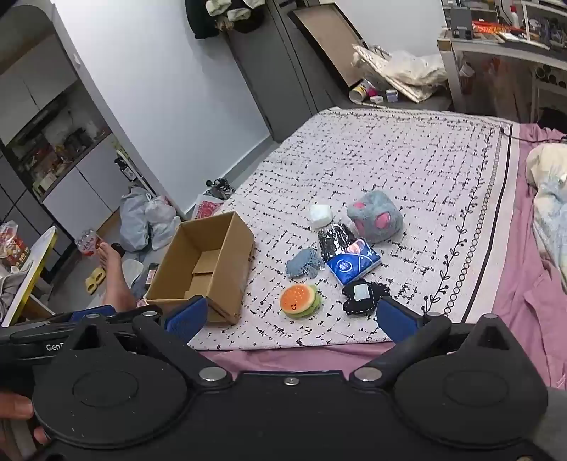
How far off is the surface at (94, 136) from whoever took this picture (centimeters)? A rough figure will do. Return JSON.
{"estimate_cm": 192}

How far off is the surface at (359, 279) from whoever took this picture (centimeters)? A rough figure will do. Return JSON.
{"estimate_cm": 37}

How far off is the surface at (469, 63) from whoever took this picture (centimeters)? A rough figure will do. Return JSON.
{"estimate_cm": 62}

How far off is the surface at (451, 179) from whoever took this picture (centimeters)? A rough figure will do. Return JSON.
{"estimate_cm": 44}

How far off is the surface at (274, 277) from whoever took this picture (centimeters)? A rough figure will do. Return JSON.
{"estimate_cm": 47}

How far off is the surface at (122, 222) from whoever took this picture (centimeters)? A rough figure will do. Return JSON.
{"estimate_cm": 149}

